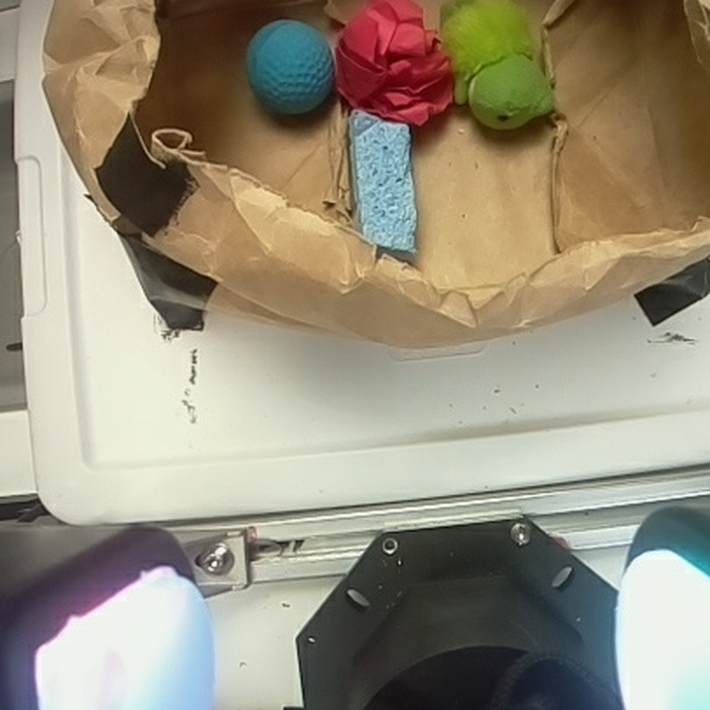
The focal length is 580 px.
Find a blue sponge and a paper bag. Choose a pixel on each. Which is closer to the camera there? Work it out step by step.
Blue sponge: at (382, 179), depth ≈ 26.8 cm
Paper bag: at (385, 291), depth ≈ 15.9 cm
Depths: 15.9 < 26.8
Answer: paper bag
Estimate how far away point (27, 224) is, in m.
0.292
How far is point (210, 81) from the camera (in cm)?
29.2
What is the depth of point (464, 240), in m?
0.289
